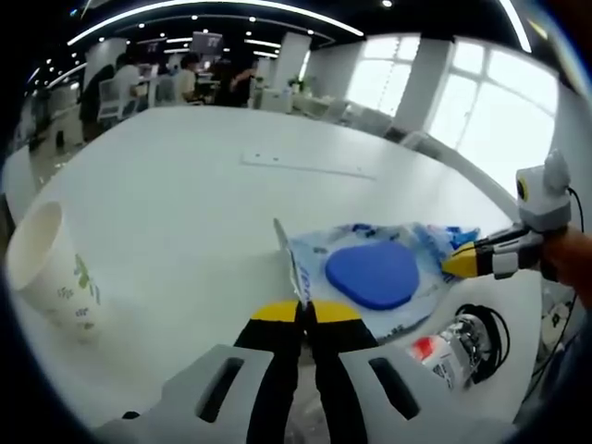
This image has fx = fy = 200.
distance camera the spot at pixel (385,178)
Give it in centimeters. 43.9 centimeters.
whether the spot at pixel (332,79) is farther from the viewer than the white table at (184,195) Yep.
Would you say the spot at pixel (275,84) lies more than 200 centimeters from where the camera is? Yep.
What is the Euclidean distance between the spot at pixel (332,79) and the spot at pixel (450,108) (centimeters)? 337.6 centimeters.
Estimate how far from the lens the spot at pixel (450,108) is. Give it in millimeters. 1749 millimeters.
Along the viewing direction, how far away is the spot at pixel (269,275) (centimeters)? 15.6 centimeters.
